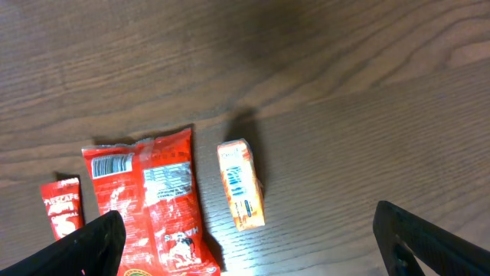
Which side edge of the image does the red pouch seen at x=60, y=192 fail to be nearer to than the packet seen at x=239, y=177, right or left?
right

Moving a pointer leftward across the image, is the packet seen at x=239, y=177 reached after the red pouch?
no

